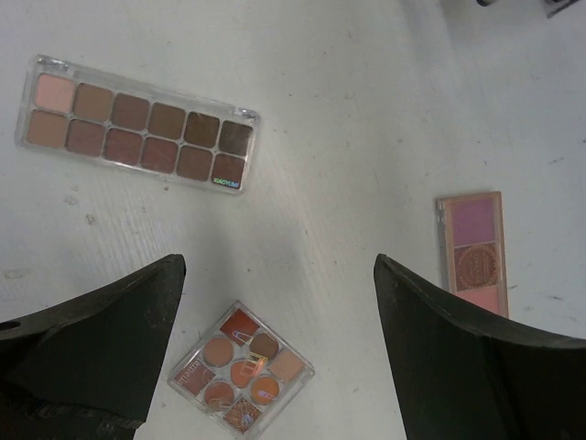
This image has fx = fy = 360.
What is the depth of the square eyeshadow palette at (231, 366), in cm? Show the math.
Physical size ≈ 7.4 cm
Edge pixels: (201, 339), (281, 411)
Size in pixels = √((281 − 201)² + (411 − 339)²) = 108 px
Distance from the camera = focal length × physical size / size in pixels = 360 × 7.4 / 108 = 24.7 cm
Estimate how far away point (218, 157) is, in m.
0.222
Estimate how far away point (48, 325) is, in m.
0.077
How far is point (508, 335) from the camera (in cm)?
7.0
